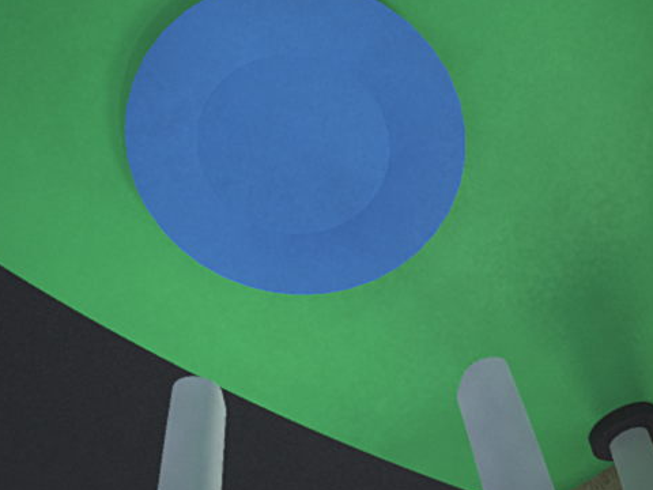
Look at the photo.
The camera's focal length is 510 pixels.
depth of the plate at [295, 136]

32.8 cm.

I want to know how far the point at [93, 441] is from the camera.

203.0 cm.

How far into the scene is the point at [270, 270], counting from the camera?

37.9 cm.

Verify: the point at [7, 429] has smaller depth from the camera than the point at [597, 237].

No.

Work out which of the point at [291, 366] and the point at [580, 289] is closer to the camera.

The point at [580, 289].

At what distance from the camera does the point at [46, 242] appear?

39.4 cm.

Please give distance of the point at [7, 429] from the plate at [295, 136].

258.0 cm.

